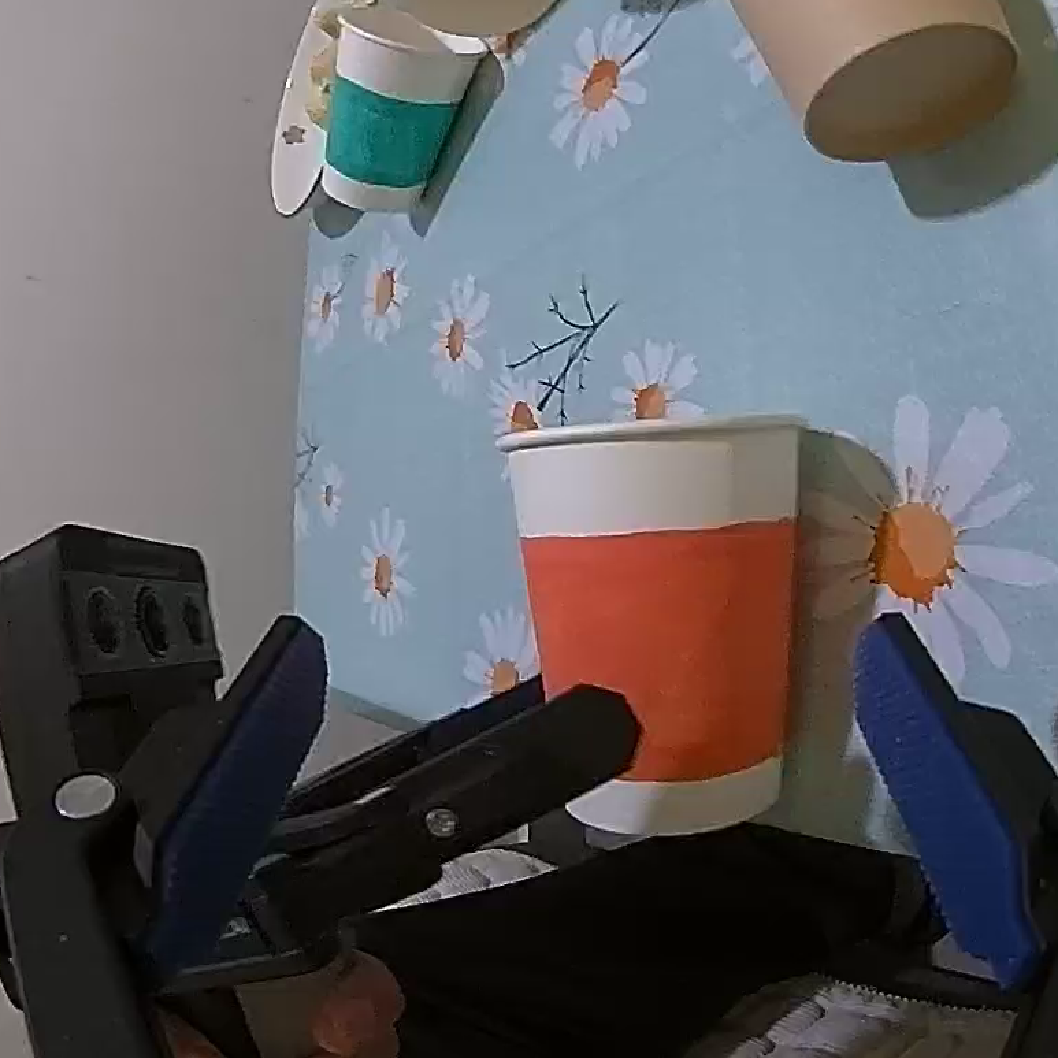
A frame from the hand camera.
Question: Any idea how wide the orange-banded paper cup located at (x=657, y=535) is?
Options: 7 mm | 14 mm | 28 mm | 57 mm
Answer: 57 mm

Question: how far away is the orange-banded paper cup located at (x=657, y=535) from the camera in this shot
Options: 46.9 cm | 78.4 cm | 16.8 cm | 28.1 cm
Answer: 16.8 cm

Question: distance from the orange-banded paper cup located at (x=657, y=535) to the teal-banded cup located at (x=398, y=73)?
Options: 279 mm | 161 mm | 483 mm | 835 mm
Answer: 279 mm

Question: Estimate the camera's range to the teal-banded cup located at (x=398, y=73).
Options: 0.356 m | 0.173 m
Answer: 0.356 m

